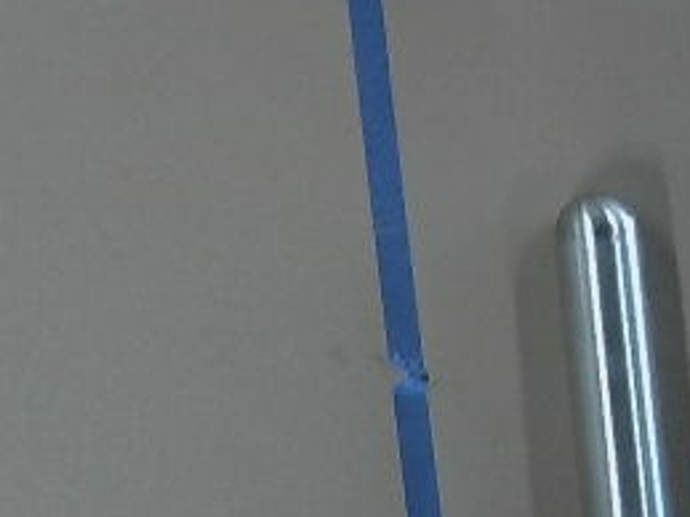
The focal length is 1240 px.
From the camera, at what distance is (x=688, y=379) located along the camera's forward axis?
361mm

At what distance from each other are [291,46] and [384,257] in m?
0.067

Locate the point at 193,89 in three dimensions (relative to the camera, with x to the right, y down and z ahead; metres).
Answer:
(-0.044, -0.050, 0.362)

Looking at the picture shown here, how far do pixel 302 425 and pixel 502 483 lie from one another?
0.200 ft

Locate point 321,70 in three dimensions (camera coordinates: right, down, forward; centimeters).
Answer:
(-0.7, -5.5, 36.0)

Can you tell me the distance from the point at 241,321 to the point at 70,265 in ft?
0.172

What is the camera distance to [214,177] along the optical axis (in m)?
0.364

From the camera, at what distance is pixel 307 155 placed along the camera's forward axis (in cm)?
36.2

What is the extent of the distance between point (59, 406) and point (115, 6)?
0.388ft

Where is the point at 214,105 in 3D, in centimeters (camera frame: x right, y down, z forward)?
(-3.8, -4.5, 36.3)

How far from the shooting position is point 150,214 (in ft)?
1.201

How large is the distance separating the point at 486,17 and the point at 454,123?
3.2 cm

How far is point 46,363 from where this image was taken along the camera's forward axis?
37.1 cm

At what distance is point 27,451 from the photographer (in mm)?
374

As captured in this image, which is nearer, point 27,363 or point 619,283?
point 619,283

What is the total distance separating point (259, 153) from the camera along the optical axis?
363 millimetres

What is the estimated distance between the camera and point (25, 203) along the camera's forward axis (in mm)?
368

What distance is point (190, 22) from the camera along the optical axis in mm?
361

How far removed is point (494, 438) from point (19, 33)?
182 millimetres
